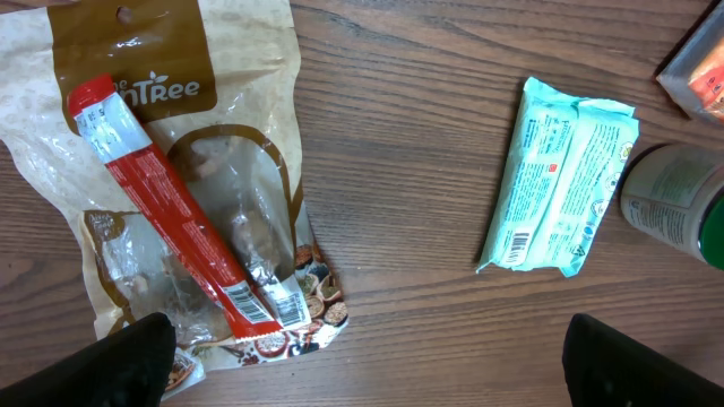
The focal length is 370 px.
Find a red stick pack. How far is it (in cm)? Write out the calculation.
Location: (170, 226)
Edges: (80, 86), (261, 335)
Span in the image = √((261 - 80)² + (335 - 86)²) = 308 px
Real span ≈ 15.8 cm
Distance from the camera = focal length × real span / span in the image = 370 × 15.8 / 308 = 19.0 cm
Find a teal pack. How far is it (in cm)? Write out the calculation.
Location: (561, 175)
Edges: (541, 267), (584, 97)
Span in the image = √((584 - 541)² + (267 - 97)²) = 175 px
Real span ≈ 11.7 cm
Distance from the camera = focal length × real span / span in the image = 370 × 11.7 / 175 = 24.7 cm
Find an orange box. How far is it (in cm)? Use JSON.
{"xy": [700, 68], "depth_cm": 21.6}
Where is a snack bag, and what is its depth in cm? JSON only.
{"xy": [226, 113], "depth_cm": 18.0}
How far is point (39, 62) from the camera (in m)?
0.170
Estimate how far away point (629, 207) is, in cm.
26.2
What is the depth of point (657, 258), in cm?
30.2
